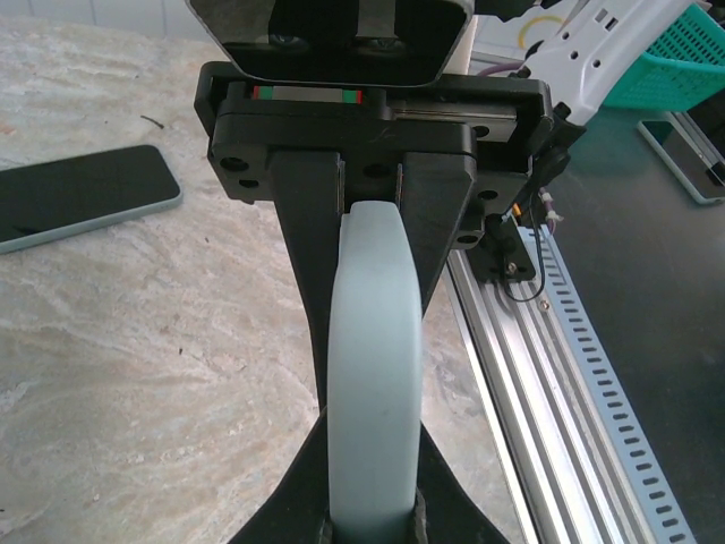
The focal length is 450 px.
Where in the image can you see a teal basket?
(680, 58)

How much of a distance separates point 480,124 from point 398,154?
0.091 feet

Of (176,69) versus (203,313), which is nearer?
(203,313)

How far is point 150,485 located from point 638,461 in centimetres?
39.5

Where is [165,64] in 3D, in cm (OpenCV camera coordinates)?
(-21.6, -23.2, 48.6)

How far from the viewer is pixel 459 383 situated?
0.38 metres

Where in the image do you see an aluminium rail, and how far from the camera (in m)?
[544,375], 0.406 m

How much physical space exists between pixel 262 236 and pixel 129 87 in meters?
0.22

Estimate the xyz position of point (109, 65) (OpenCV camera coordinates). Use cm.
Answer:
(-26.4, -21.9, 46.1)

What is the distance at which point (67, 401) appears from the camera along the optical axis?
0.948 feet

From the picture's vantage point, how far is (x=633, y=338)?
0.46 metres

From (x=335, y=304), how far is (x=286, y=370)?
293mm

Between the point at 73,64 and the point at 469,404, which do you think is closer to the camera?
the point at 469,404

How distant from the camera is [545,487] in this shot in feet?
1.14

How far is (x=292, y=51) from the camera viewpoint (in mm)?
91

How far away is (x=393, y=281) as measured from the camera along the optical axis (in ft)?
0.21

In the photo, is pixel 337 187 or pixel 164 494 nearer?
pixel 337 187

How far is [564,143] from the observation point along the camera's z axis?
1.256 feet

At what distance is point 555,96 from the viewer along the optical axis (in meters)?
0.36
